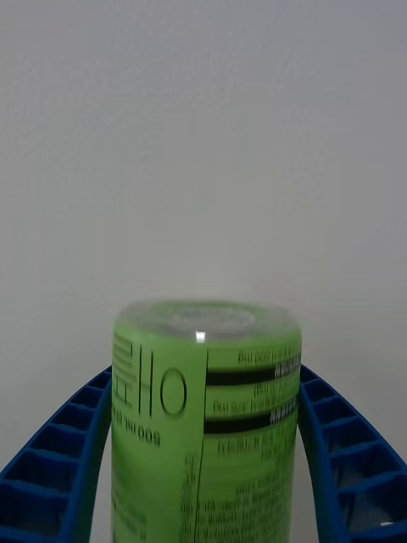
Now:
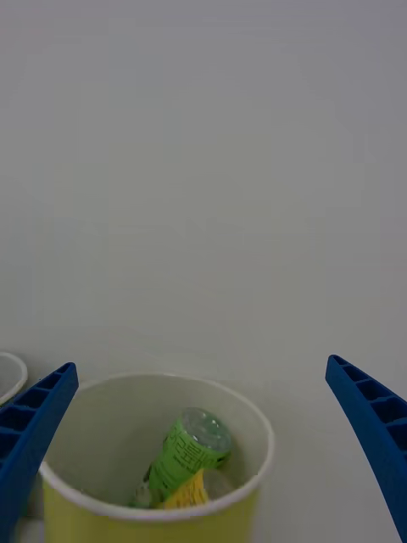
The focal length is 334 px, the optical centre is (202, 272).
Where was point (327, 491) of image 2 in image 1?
out of view
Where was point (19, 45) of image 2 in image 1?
out of view
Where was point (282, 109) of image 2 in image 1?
out of view
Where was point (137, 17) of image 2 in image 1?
out of view
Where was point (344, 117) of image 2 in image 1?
out of view
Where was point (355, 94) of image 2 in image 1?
out of view
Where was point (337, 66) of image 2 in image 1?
out of view
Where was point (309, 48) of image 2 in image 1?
out of view
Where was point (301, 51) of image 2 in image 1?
out of view
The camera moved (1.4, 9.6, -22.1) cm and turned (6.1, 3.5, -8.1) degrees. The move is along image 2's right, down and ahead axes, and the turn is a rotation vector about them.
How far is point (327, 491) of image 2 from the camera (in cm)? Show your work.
Same point in image 1: out of view, so can't triangulate
Estimated depth ≈ 38.8 cm
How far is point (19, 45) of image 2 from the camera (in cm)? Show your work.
Same point in image 1: out of view, so can't triangulate
Estimated depth ≈ 39.2 cm
